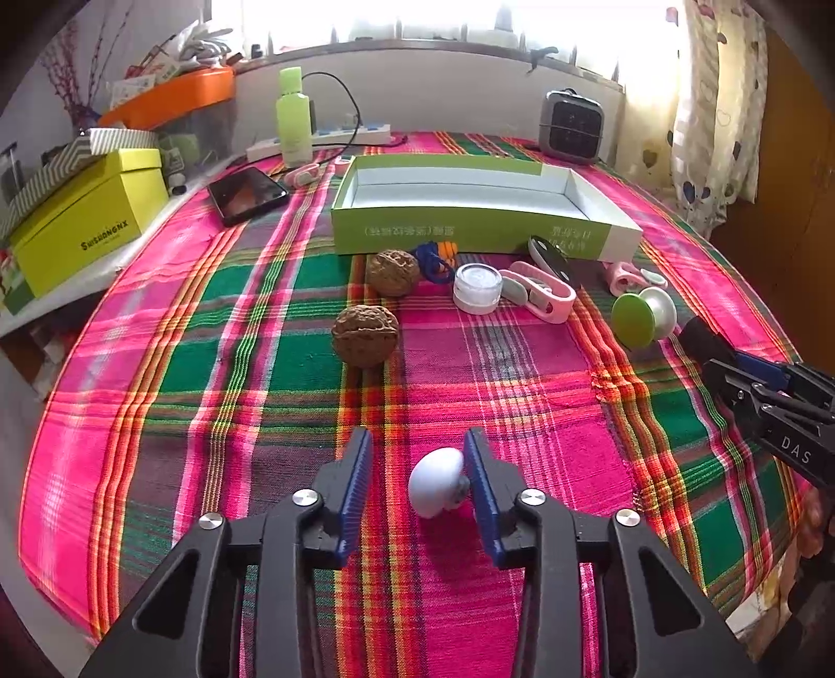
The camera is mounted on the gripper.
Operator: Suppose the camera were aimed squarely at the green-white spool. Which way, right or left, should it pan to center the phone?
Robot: left
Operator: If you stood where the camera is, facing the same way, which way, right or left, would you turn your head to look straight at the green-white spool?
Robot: right
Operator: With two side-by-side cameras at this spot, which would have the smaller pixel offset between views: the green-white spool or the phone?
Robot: the phone
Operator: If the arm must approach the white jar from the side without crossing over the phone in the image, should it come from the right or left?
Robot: right
